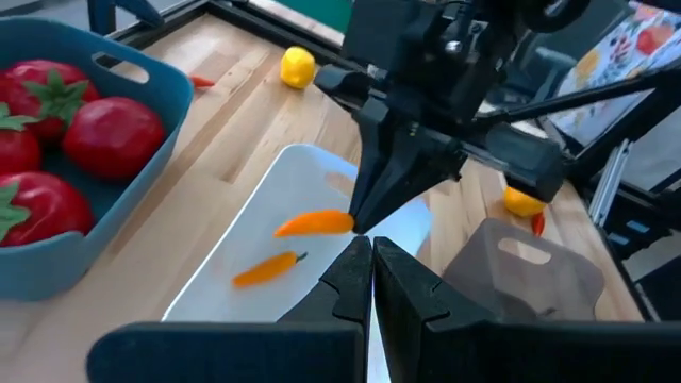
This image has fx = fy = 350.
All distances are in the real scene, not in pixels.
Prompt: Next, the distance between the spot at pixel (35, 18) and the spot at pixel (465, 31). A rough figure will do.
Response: 0.32 m.

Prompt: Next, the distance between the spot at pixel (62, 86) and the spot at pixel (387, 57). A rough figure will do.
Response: 0.25 m.

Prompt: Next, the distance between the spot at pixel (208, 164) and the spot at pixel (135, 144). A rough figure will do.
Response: 0.09 m.

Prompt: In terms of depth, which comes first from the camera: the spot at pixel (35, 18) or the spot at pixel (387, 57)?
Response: The spot at pixel (387, 57).

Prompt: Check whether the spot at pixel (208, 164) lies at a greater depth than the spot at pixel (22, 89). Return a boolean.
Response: True

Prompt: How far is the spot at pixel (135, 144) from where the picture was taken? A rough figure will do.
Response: 0.26 m.

